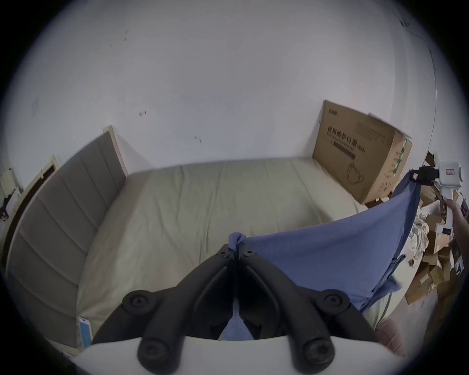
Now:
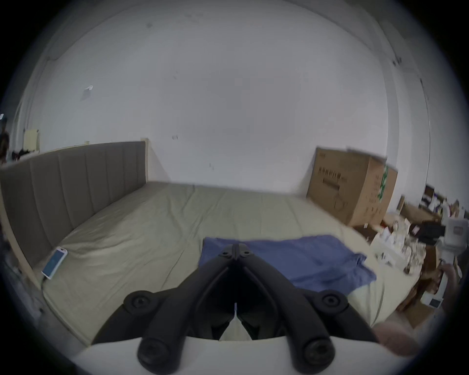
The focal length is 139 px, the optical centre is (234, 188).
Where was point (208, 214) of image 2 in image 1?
[210, 218]
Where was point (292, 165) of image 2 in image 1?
[297, 124]
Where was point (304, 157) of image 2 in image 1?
[311, 114]
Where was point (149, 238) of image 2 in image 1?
[154, 279]
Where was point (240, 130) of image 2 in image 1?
[228, 86]
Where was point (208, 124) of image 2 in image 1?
[184, 87]
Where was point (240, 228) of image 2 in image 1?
[253, 232]
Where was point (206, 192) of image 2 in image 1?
[199, 176]
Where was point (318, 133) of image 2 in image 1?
[326, 85]
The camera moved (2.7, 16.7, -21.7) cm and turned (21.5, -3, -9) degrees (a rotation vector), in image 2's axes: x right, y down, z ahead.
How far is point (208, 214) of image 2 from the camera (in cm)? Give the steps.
Same point in image 1: (210, 218)
Lens distortion: small
With the camera's turn undone = (210, 218) rotated by (-21.5, 3, 9) degrees = (205, 275)
Parallax in y = 275 - 214 = 61 px
Pixels from centre = 275 - 188 = 87 px
Depth = (focal length * move down - pixels from centre * move ahead) / parallax = (139 * 16.7 - 87 * (-21.7)) / 61 = (2321.3 - (-1887.9)) / 61 = 4209.2 / 61 = 69.0 cm
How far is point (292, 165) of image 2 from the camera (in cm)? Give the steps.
Same point in image 1: (297, 124)
Lens distortion: too large to triangulate
Depth ~ 117.6 cm
